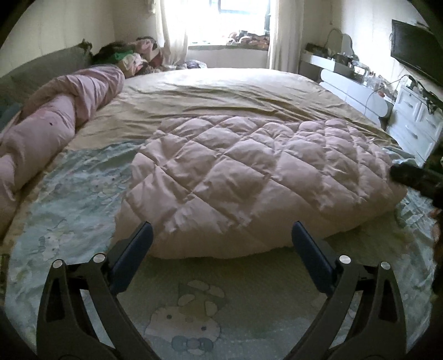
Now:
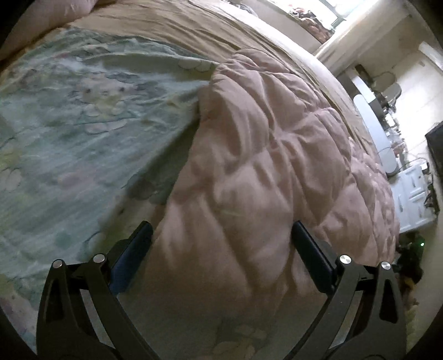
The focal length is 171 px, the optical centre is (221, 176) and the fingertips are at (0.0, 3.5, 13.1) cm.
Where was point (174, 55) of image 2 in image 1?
[133, 148]
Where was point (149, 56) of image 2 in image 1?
[119, 155]
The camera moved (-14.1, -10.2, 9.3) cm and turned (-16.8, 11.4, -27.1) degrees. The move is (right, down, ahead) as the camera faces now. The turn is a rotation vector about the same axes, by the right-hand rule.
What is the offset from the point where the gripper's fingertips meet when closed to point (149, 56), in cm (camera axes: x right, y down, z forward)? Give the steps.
Same point in image 1: (119, 155)
Lens distortion: significant, but it mostly cancels in the depth
Without the rotation = (119, 155) rotated by (16.8, -11.4, 27.1) degrees = (90, 24)
Disparity in x = 90 - 149 = -59 px
Pixels from centre = 90 - 221 = -131 px
Depth = (focal length × move right - pixels from centre × move ahead) / disparity = (171 × (-14.1) - (-131) × 9.3) / (-59) = (-2411.1 - (-1218.3)) / (-59) = -1192.8 / (-59) = 20.2 cm
Right of the camera ≈ -11.4 cm
Down from the camera ≈ -18.8 cm
Offset = (right, down, depth) - fingertips = (-11.4, -18.8, 20.2) - (0.0, 3.5, 13.1) = (-11.4, -22.3, 7.1) cm
Between the fingers? no
